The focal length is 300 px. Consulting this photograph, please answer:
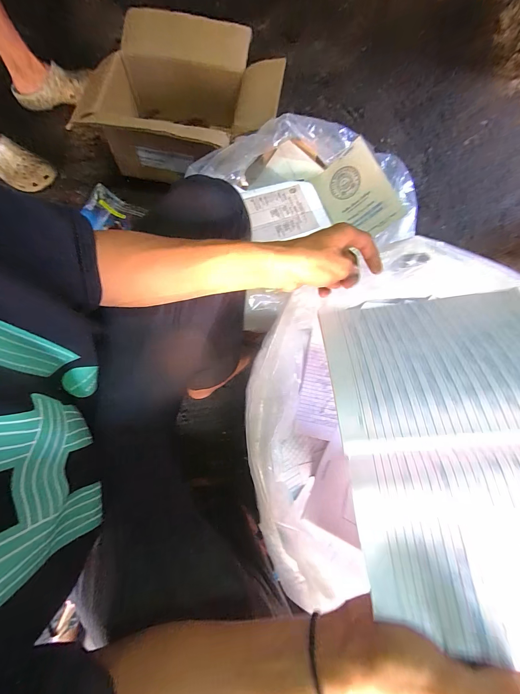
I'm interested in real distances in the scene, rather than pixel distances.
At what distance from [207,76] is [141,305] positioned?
78.7 cm

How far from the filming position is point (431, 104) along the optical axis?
3.221 feet

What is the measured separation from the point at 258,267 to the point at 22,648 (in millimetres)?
401

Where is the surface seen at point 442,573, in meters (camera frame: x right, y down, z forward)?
(0.132, 0.164, 0.217)

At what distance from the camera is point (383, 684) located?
0.624 feet

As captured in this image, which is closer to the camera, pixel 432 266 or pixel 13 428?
pixel 13 428

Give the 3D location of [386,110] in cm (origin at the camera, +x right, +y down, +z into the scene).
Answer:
(43.1, -80.7, 102.3)

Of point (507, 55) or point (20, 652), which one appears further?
point (507, 55)

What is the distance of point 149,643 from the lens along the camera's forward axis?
27.3 cm

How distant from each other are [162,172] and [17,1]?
81.2 cm

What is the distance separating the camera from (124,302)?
0.355 m

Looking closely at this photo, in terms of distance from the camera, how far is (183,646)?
10.37 inches

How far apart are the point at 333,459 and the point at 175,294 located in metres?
0.324

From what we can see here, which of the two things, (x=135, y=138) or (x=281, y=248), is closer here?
(x=281, y=248)

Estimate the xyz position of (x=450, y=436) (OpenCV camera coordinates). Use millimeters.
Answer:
(144, 67, 227)

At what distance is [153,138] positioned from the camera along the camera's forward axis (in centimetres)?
73.8

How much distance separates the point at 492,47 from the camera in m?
1.016

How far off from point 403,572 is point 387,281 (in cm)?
35.8

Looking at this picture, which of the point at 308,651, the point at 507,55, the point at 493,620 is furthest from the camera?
the point at 507,55

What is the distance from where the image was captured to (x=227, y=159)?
67.4 cm

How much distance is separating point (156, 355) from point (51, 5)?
1.385 meters

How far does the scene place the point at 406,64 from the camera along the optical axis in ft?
3.361

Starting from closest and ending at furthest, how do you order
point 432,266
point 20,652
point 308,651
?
point 308,651, point 20,652, point 432,266
